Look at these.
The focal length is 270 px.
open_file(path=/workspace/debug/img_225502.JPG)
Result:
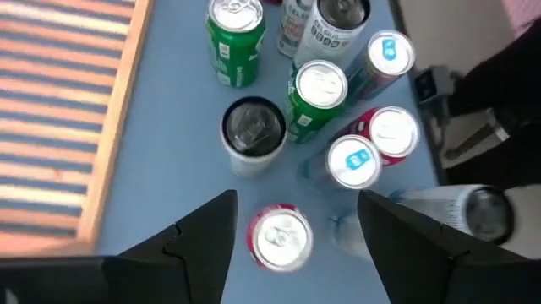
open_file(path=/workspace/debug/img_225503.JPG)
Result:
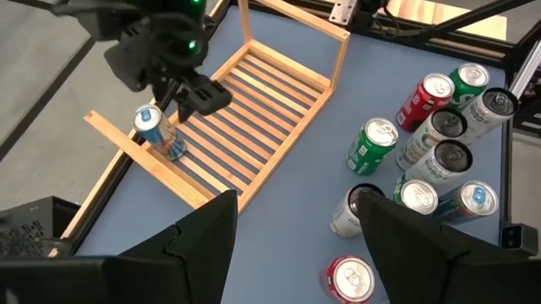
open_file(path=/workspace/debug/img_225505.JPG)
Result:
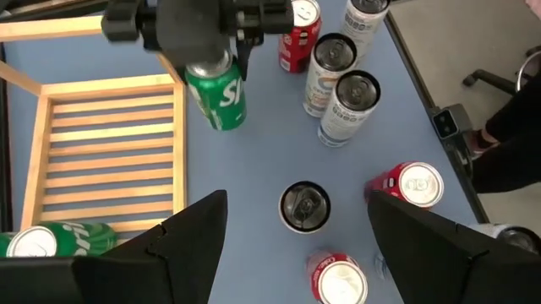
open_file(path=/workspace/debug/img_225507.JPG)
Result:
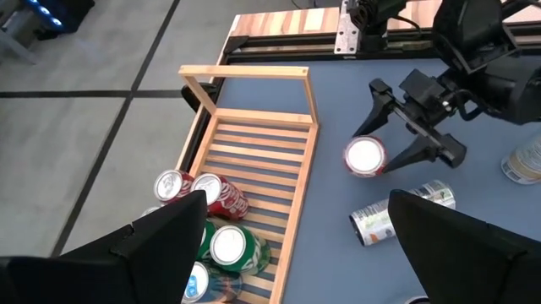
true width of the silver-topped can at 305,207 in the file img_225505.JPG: 5.6 cm
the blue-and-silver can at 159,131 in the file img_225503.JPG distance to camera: 46.3 cm
